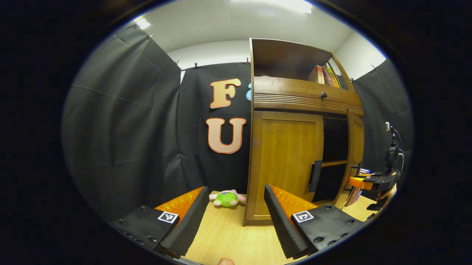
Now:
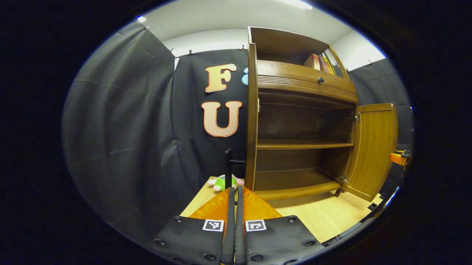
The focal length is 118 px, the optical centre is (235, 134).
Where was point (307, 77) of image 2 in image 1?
[309, 93]
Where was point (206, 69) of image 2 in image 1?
[211, 84]
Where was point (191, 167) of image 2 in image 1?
[194, 181]
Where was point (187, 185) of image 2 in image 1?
hidden
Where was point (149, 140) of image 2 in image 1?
[154, 153]
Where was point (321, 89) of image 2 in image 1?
[324, 105]
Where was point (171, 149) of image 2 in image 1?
[175, 163]
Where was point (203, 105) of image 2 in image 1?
[208, 121]
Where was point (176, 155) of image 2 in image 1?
[180, 169]
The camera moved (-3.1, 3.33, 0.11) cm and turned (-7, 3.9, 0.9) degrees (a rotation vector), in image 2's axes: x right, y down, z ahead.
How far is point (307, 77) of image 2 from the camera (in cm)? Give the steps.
Match in image 1: (309, 93)
Lens distortion: too large to triangulate
Estimated depth ≈ 35.7 cm
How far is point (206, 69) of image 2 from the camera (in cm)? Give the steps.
Match in image 1: (211, 84)
Lens distortion: too large to triangulate
Estimated depth ≈ 89.7 cm
